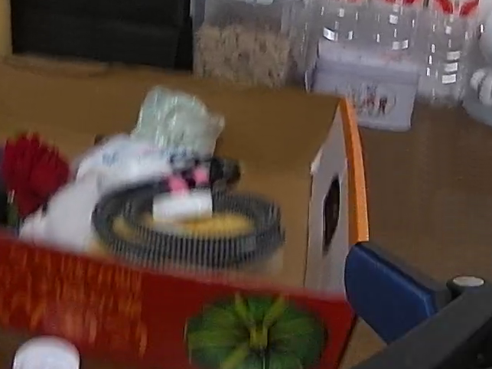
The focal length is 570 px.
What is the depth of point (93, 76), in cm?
45.0
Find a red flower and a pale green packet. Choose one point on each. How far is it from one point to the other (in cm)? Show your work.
Red flower: pixel (34, 170), depth: about 33.3 cm
Pale green packet: pixel (176, 120), depth: about 40.1 cm
Difference across the image: about 9.0 cm
Depth difference = 40.1 - 33.3 = 6.8 cm
Straight-line distance = sqrt(difference across the image^2 + depth difference^2) = sqrt(9.0^2 + 6.8^2) = 11.3 cm
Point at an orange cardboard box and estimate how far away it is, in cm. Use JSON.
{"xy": [84, 292], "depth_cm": 23.4}
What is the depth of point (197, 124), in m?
0.405
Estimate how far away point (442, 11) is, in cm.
55.6
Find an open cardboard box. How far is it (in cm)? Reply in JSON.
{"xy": [38, 285], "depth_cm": 23.9}
